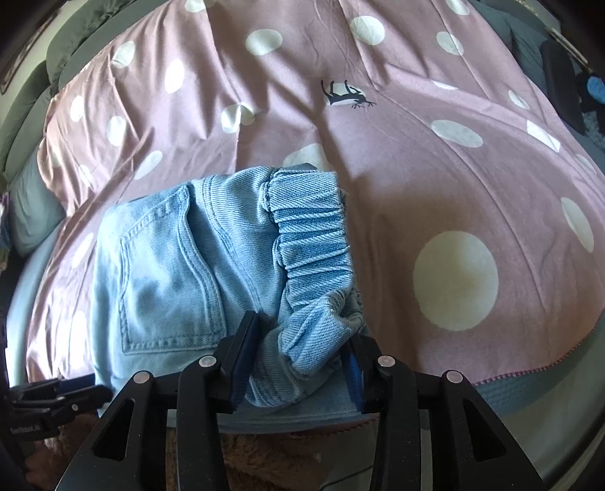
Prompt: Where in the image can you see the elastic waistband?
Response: (314, 245)

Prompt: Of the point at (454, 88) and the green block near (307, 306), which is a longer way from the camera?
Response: There isn't a green block in this view.

